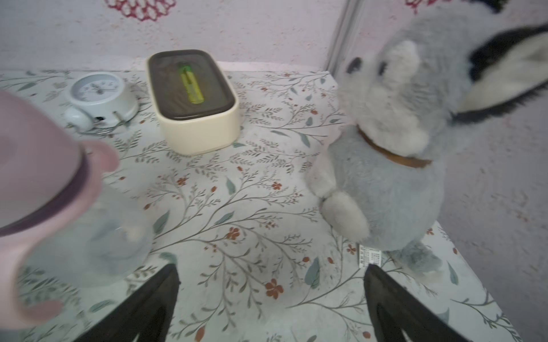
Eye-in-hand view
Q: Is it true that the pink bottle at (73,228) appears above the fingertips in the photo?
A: Yes.
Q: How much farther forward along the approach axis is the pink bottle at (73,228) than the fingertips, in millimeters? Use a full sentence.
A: Ignoring sideways offset, the pink bottle at (73,228) is ahead of the fingertips along the gripper's axis by 41 millimeters.
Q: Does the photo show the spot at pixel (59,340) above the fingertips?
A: No.
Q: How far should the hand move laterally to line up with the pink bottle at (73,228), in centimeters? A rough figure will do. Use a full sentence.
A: The side offset from the fingertips to the pink bottle at (73,228) works out to 14 centimeters to the left.
